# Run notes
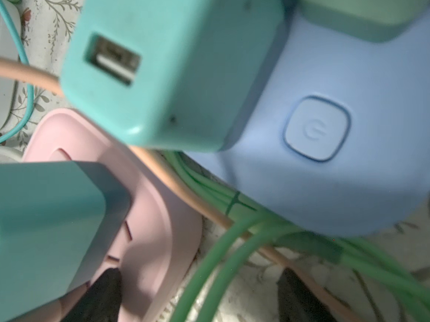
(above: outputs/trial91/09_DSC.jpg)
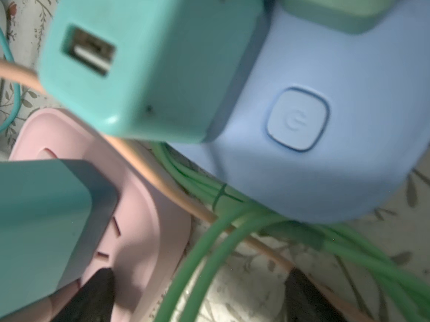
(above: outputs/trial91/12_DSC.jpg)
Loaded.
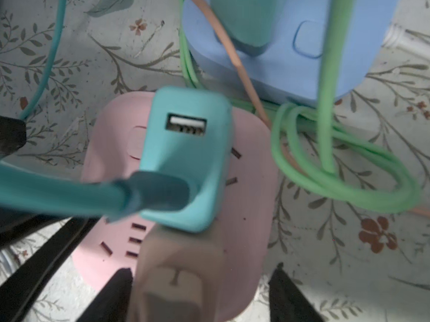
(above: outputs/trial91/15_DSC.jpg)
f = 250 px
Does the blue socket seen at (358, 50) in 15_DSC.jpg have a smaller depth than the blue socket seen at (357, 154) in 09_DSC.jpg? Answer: no
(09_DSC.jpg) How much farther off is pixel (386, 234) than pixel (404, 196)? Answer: 2.7 cm
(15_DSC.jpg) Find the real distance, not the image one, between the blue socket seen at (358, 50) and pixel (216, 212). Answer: 9.9 cm
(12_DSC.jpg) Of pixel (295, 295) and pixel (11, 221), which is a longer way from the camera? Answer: pixel (295, 295)
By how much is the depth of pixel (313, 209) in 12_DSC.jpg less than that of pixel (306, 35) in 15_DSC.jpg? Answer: 4.3 cm
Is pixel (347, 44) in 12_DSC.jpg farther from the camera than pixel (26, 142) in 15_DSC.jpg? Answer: no
